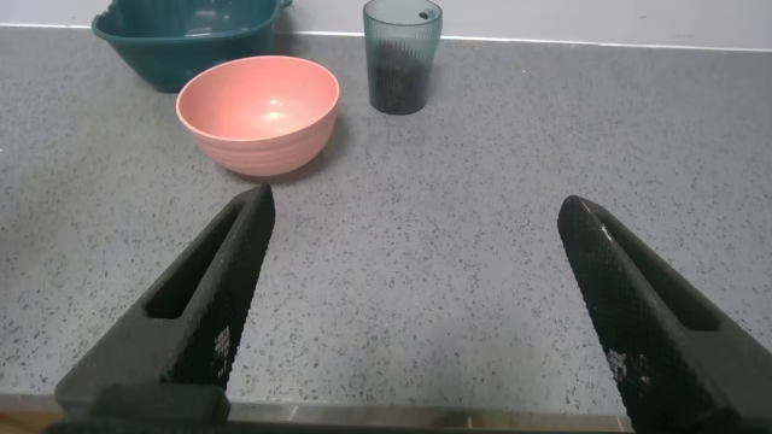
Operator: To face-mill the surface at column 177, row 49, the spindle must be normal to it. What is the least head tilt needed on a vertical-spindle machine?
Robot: 69 deg
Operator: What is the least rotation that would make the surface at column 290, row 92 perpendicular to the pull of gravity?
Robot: 68 deg
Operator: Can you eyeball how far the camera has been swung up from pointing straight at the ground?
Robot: 43 deg
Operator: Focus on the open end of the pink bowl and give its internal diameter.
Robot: 13.8 cm
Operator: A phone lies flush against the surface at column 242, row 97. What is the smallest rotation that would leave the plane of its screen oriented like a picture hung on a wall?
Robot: 17 deg
